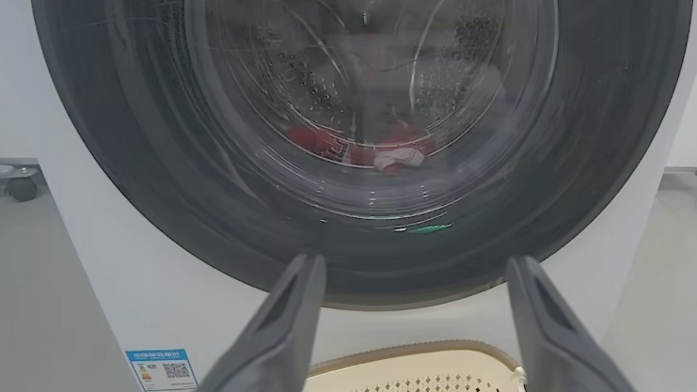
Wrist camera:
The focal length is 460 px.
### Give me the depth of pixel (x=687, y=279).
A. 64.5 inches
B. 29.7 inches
B. 29.7 inches

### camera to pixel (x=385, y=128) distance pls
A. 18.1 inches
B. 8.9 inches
A. 18.1 inches

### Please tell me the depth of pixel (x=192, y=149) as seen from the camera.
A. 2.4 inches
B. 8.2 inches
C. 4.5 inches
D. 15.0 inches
D. 15.0 inches

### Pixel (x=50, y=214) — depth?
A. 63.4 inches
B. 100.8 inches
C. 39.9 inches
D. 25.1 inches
C. 39.9 inches

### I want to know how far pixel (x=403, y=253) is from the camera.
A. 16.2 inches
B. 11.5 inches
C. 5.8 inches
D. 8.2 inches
A. 16.2 inches

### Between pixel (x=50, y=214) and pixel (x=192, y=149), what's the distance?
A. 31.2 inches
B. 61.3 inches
A. 31.2 inches

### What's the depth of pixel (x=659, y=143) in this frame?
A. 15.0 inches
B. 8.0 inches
A. 15.0 inches

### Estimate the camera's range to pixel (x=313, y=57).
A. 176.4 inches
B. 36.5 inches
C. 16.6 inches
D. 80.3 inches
C. 16.6 inches

